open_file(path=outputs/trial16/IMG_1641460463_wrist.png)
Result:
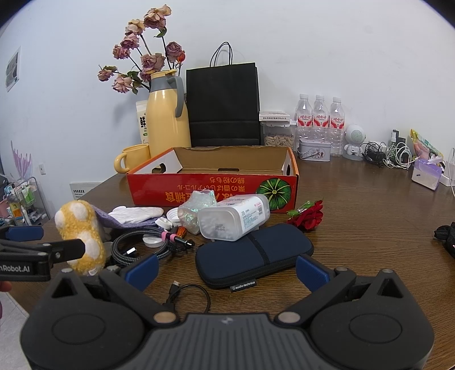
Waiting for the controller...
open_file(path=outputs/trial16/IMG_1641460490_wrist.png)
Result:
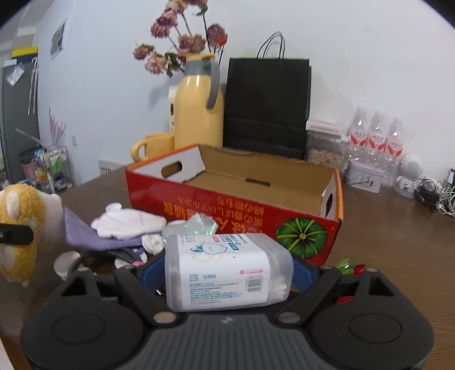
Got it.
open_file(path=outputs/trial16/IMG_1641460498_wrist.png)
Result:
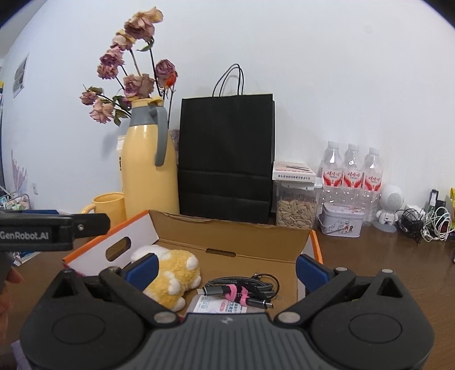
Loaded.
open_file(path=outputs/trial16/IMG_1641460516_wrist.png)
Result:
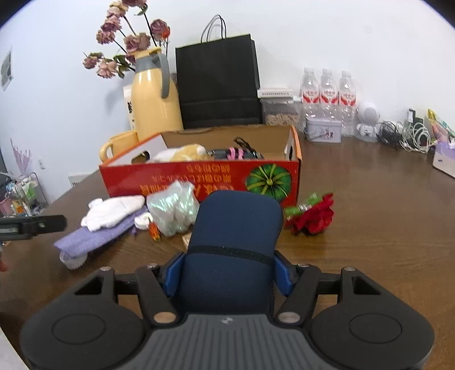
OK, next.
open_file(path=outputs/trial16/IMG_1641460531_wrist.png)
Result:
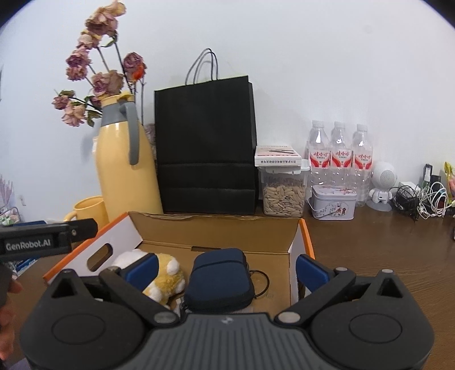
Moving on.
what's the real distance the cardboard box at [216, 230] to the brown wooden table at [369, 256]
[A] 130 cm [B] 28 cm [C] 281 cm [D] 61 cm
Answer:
[B] 28 cm
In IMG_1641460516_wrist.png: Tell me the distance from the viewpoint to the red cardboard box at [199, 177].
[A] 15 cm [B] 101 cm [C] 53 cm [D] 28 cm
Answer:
[D] 28 cm
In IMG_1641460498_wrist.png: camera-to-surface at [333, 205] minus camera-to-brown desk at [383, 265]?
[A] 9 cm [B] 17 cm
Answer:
[B] 17 cm
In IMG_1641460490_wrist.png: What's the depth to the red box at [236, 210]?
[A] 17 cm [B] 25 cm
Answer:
[B] 25 cm
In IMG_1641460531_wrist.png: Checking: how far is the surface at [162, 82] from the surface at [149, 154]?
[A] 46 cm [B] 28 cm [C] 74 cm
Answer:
[B] 28 cm
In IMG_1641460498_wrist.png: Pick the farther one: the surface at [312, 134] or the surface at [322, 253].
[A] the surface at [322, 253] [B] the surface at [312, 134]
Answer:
[B] the surface at [312, 134]
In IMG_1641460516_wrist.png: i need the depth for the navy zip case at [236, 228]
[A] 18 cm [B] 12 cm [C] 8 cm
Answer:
[B] 12 cm
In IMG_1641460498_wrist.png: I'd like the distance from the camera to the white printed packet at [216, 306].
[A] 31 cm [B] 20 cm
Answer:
[B] 20 cm
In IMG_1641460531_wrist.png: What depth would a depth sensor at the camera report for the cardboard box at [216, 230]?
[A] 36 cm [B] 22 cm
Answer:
[A] 36 cm
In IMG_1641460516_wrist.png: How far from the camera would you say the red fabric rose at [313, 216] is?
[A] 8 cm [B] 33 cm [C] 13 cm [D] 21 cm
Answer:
[D] 21 cm
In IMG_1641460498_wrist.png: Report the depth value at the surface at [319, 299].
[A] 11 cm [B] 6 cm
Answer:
[B] 6 cm
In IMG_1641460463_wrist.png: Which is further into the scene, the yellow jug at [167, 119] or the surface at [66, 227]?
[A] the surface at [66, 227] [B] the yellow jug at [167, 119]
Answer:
[B] the yellow jug at [167, 119]
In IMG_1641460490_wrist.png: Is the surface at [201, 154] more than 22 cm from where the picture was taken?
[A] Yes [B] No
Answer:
[A] Yes
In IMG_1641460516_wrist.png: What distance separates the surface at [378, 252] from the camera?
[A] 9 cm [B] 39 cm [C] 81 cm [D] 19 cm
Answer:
[D] 19 cm
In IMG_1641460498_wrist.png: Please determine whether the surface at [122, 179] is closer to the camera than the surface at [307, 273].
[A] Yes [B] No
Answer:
[B] No
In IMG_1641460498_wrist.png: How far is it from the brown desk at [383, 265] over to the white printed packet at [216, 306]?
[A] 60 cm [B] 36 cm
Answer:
[B] 36 cm
